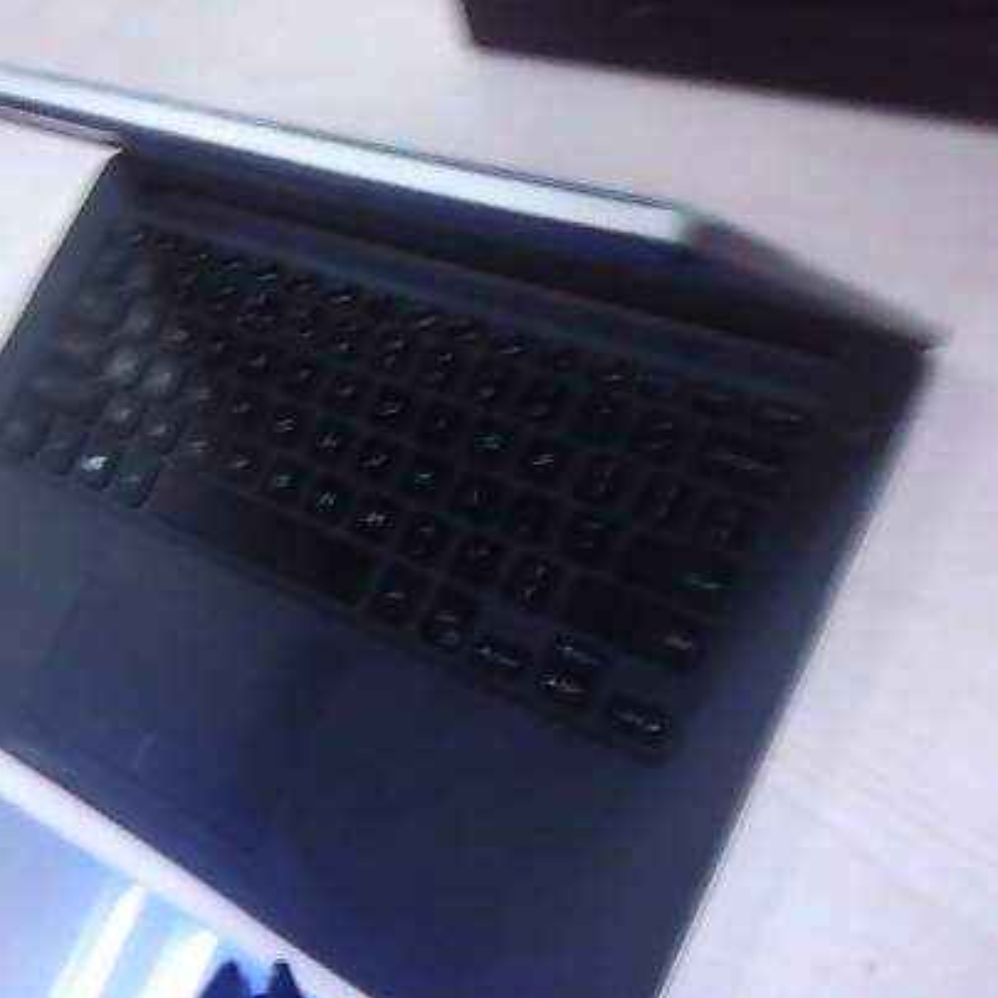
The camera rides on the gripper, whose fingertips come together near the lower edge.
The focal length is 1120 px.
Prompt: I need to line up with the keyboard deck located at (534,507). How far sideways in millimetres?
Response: 53 right

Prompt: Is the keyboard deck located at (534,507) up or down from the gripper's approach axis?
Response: down

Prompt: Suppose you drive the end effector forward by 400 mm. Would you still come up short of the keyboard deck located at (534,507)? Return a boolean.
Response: False

